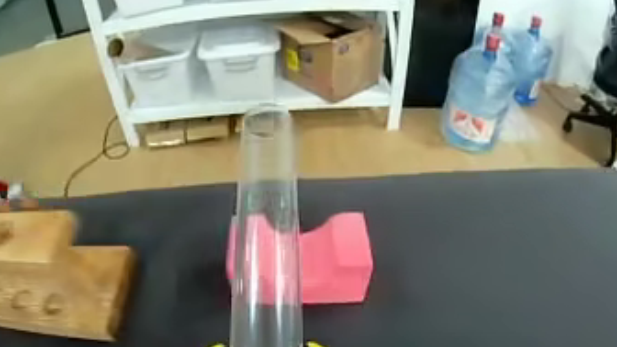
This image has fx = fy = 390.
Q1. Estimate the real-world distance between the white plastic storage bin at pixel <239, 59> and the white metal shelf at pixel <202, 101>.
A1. Just about 0.248 m.

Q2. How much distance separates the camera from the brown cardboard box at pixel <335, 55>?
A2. Somewhere near 1.311 m.

